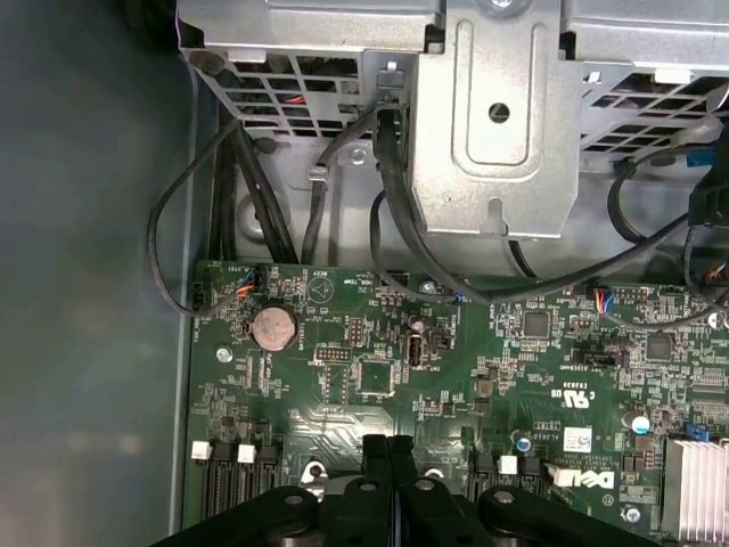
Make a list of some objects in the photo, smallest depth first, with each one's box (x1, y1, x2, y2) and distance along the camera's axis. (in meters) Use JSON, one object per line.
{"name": "silver metal bracket", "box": [409, 0, 583, 238], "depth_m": 0.130}
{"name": "black cable", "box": [376, 111, 688, 305], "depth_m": 0.147}
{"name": "black plastic connector", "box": [688, 125, 729, 228], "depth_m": 0.159}
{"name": "black cable", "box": [301, 109, 376, 264], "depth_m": 0.184}
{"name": "black plastic connector", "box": [212, 442, 238, 463], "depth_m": 0.197}
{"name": "black cable", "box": [607, 145, 714, 260], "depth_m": 0.199}
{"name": "silver heat sink", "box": [662, 441, 729, 542], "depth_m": 0.200}
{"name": "black cable", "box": [683, 227, 729, 312], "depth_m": 0.204}
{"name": "black square chip", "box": [646, 334, 673, 361], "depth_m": 0.209}
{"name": "green circuit board", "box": [183, 262, 729, 539], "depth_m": 0.211}
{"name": "black square chip", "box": [523, 312, 549, 338], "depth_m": 0.211}
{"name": "black cable", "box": [508, 240, 538, 278], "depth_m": 0.215}
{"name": "black cable", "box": [231, 128, 298, 263], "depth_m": 0.217}
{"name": "black cable", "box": [219, 140, 237, 261], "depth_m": 0.228}

